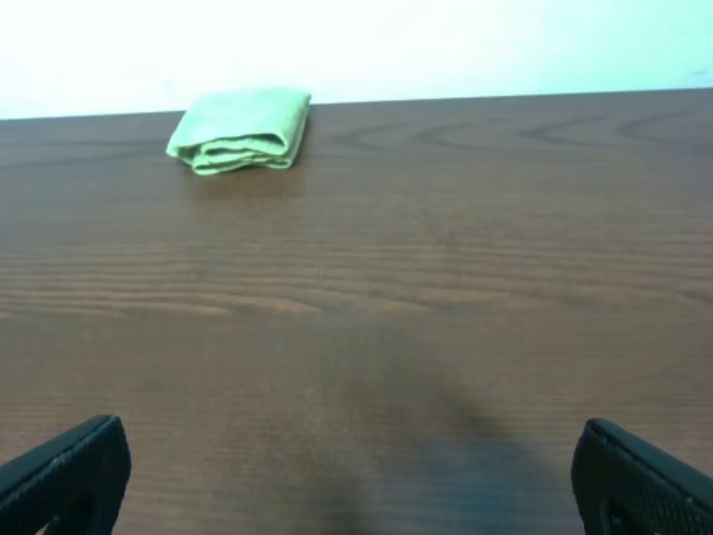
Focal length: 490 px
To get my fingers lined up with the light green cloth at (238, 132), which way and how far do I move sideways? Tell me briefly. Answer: Approximately 10.1 centimeters to the left.
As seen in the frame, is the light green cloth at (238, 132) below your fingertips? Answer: No.
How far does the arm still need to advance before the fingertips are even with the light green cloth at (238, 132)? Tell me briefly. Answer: 39.4 centimeters ahead.
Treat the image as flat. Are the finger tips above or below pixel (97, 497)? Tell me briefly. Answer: The finger tips appear above pixel (97, 497) in the image.
